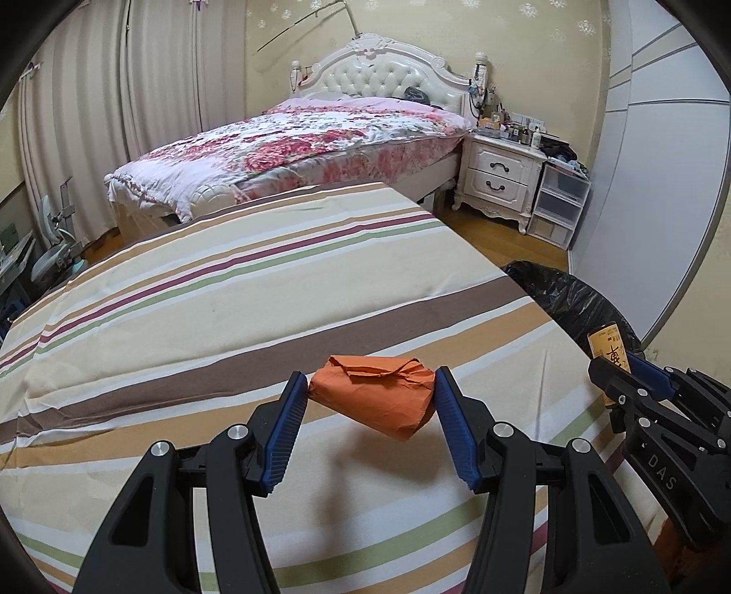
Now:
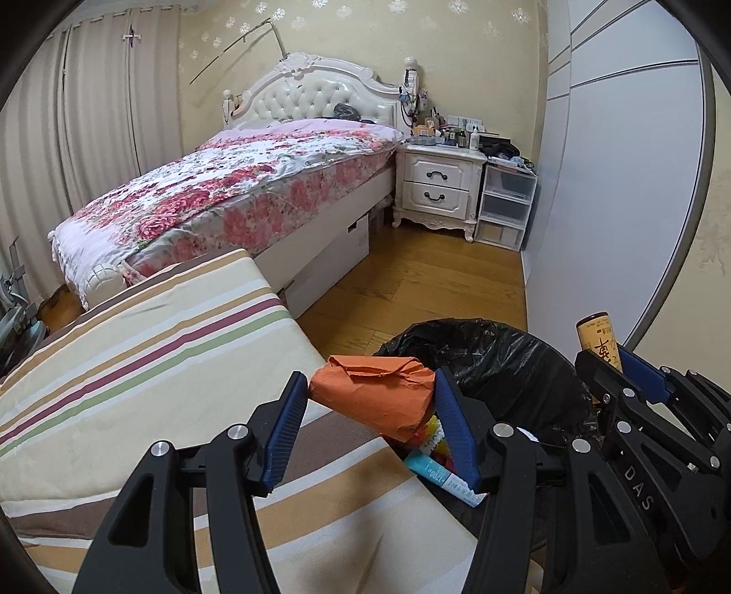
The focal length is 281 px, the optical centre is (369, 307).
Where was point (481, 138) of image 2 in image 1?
[542, 138]
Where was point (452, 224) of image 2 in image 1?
[508, 214]
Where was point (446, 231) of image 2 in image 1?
[501, 221]
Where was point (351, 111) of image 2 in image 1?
[421, 95]
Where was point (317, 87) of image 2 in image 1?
[389, 68]
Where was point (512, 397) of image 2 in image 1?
[576, 333]
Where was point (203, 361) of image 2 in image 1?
[385, 242]
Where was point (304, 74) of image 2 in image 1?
[376, 54]
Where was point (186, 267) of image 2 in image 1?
[330, 187]
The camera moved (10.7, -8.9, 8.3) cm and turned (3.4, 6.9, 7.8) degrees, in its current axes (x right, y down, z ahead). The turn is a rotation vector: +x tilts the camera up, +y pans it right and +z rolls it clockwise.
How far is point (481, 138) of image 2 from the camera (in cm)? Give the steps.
Same point in image 1: (542, 138)
Lens distortion: too large to triangulate
Estimated depth ≈ 143.4 cm
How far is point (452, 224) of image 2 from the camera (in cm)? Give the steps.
Same point in image 1: (508, 214)
Lens distortion: too large to triangulate
Estimated depth ≈ 164.1 cm
